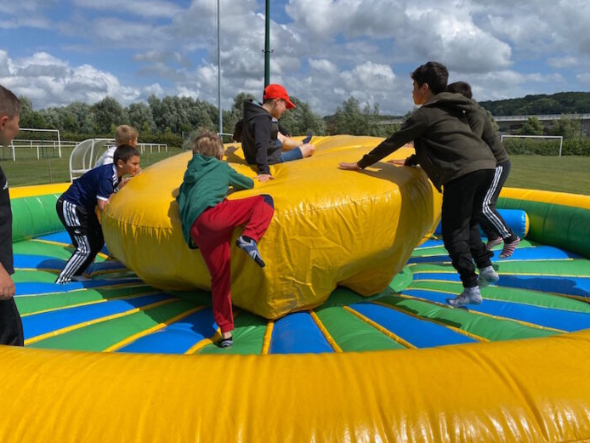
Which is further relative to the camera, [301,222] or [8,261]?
[301,222]

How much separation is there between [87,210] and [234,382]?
2.82 m

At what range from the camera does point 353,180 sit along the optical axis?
2651 millimetres

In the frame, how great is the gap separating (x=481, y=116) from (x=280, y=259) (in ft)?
5.98

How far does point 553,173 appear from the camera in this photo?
16.6 metres

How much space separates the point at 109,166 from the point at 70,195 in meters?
0.39

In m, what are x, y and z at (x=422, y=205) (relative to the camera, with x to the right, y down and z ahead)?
(0.80, -0.10, 2.89)

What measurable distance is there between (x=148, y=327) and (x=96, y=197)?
4.76 ft

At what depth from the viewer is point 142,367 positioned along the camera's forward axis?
133 centimetres

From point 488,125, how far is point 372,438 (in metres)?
2.91

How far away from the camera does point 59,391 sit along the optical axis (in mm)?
1246

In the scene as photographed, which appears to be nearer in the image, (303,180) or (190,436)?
(190,436)

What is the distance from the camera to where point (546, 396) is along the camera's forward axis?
47.2 inches

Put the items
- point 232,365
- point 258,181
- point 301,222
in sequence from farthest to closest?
point 258,181, point 301,222, point 232,365

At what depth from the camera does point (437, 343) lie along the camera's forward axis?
226 centimetres

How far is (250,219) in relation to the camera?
2317 mm

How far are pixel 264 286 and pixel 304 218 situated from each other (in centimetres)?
44

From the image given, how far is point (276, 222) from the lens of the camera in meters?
2.37

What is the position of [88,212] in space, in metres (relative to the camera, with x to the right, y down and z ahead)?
(-1.61, -0.07, 3.64)

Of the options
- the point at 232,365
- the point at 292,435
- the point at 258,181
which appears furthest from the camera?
the point at 258,181

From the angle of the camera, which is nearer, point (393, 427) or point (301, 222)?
point (393, 427)

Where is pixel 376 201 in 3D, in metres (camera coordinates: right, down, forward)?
(0.45, -0.11, 2.54)

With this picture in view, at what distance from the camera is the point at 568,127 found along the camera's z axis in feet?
145
